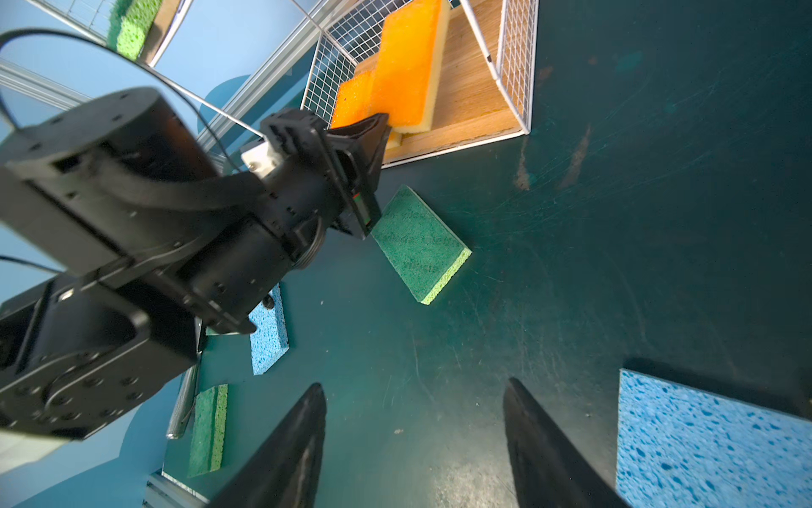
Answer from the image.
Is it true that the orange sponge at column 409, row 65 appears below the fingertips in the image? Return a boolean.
False
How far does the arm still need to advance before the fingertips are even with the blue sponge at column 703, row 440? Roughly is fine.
3 cm
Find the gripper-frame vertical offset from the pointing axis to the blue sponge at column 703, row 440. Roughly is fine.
Down by 8 cm
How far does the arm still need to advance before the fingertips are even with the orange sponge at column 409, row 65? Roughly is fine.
24 cm
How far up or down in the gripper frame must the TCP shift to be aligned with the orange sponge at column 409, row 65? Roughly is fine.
Up by 10 cm
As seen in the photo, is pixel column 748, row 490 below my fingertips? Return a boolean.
True
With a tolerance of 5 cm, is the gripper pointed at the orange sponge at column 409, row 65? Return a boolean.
False
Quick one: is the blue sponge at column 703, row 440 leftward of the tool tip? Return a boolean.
False
